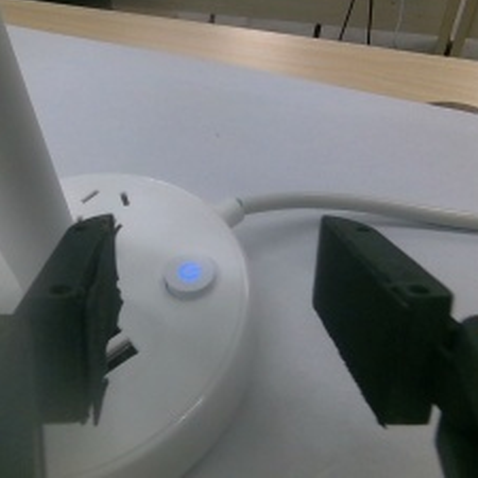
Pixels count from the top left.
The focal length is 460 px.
Can you estimate how wide the plain round button located at x=190, y=270 actually is in centimeters? 1.5 cm
Tell me the distance from the camera to the plain round button located at x=190, y=270. Give it in centimeters. 13.8 cm
